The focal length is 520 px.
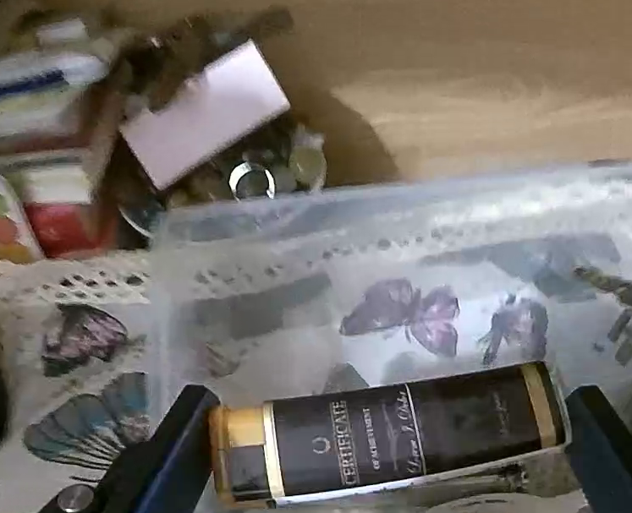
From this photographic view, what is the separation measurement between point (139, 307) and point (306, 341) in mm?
77

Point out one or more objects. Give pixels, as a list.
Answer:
- clear bin [191, 253]

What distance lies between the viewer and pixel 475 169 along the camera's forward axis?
13.89 inches

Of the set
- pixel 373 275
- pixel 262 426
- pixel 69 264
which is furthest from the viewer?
pixel 373 275

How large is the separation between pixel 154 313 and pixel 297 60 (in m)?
0.185

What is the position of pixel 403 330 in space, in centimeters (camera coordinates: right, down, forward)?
(4.0, 3.4, 23.6)

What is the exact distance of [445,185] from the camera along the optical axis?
0.201 meters

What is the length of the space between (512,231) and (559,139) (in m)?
0.119

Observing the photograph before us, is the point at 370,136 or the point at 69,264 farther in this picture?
the point at 370,136

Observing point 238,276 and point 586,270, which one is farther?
point 586,270

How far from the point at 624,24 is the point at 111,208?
1.090 ft

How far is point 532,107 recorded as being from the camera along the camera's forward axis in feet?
1.060

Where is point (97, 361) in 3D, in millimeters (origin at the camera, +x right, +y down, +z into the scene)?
(-98, 45, 213)

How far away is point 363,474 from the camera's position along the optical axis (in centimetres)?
9.9

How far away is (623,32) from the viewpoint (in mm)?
286

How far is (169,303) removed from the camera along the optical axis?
0.159 meters

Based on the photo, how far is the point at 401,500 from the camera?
17.2 cm

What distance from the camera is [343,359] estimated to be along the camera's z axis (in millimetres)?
225
